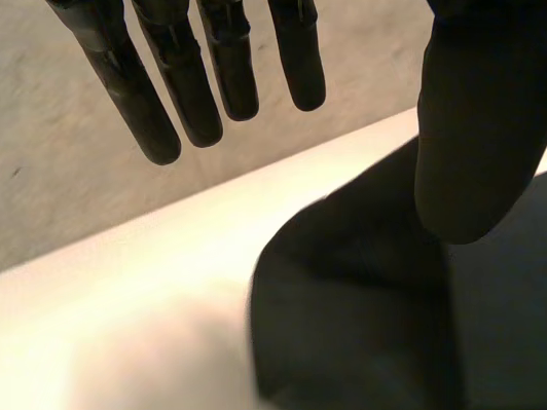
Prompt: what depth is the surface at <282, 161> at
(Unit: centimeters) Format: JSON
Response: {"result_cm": 61.2}

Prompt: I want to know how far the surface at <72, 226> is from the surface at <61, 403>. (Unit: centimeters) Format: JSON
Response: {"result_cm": 30.4}

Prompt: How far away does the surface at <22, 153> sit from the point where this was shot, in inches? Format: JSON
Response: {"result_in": 17.8}

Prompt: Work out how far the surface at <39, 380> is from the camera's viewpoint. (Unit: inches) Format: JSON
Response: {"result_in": 9.9}

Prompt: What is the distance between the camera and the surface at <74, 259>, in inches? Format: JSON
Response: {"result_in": 17.4}

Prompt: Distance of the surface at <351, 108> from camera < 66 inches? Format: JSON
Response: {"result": true}

